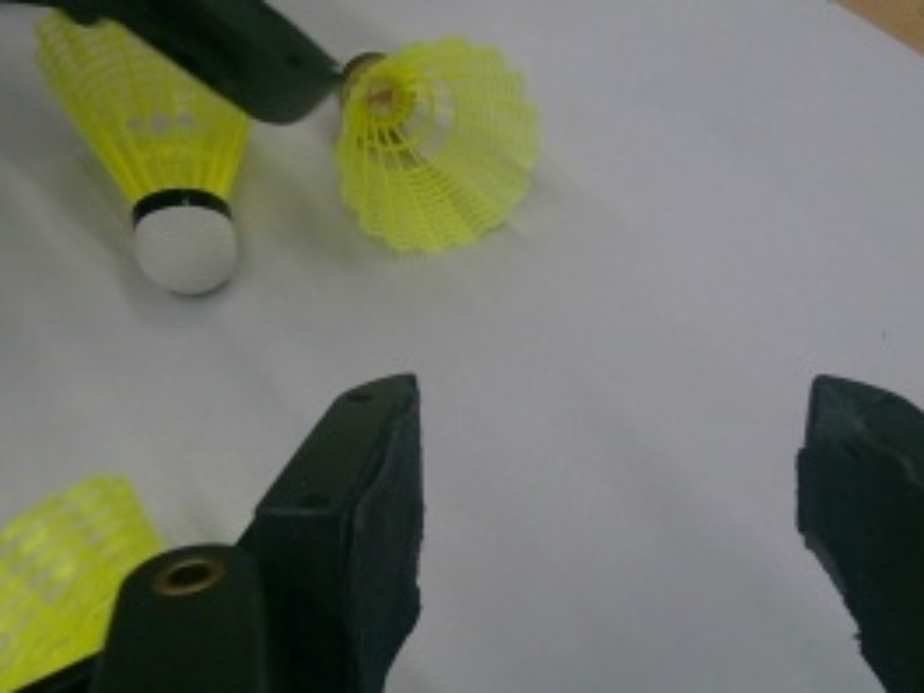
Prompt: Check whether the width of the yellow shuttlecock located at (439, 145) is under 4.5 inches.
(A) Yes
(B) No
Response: A

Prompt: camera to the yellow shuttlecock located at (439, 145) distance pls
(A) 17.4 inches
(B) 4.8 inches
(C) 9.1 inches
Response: C

